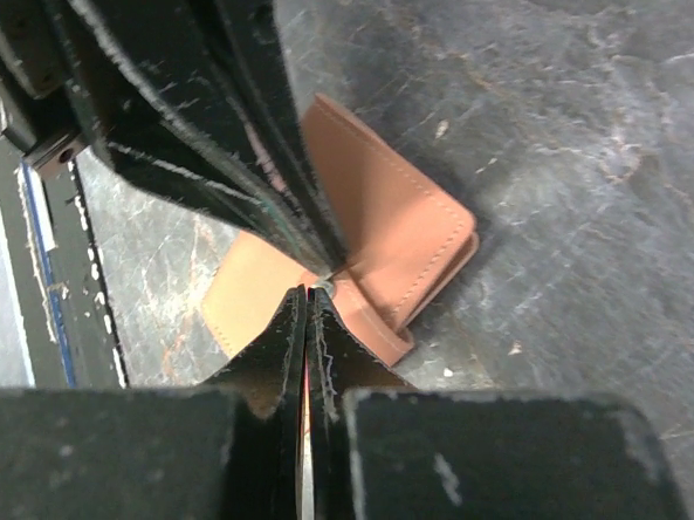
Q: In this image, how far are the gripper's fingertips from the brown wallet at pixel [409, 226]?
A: about 3.9 cm
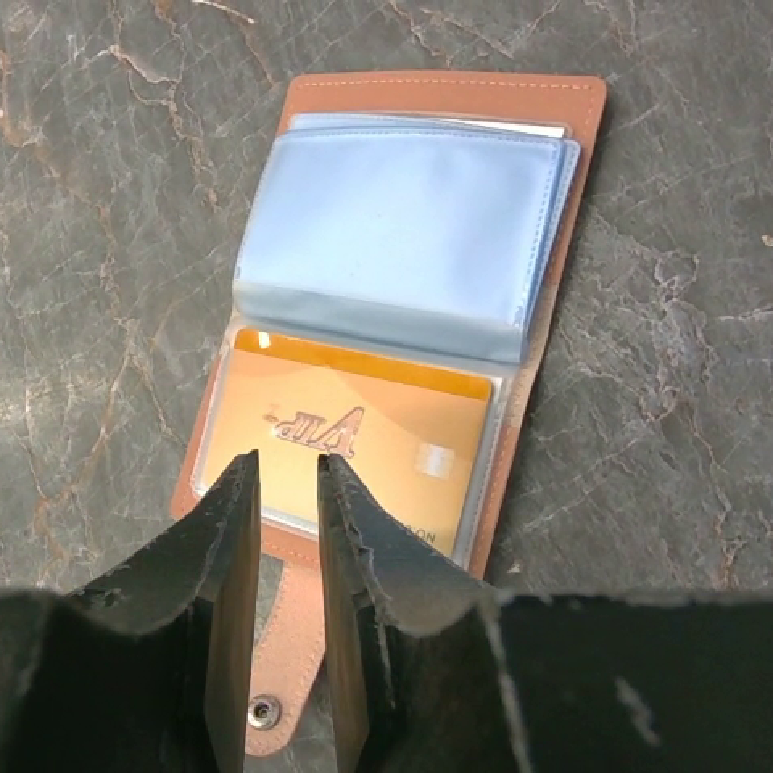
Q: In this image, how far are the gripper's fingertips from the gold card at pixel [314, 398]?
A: about 6.8 cm
